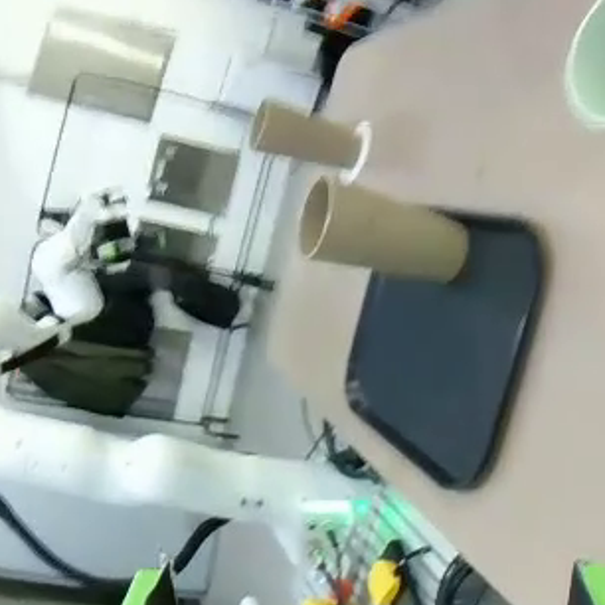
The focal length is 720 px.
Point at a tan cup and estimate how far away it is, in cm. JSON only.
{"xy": [354, 224], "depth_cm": 64.9}
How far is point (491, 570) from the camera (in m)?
0.601
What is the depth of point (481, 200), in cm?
70.8
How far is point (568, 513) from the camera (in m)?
0.527
